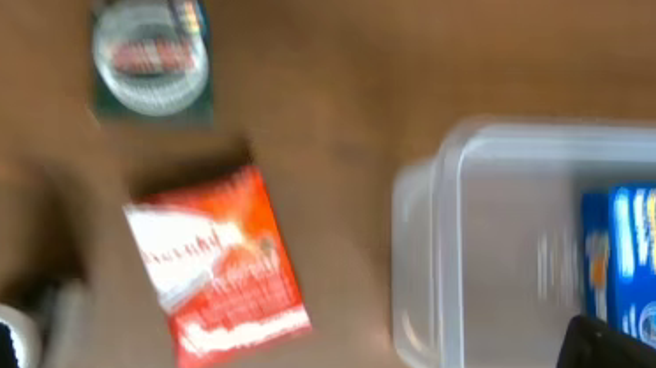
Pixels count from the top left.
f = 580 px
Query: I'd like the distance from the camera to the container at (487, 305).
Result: roughly 33.1 cm
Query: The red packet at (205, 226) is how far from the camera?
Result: roughly 28.3 cm
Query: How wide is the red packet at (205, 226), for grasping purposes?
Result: roughly 6.4 cm
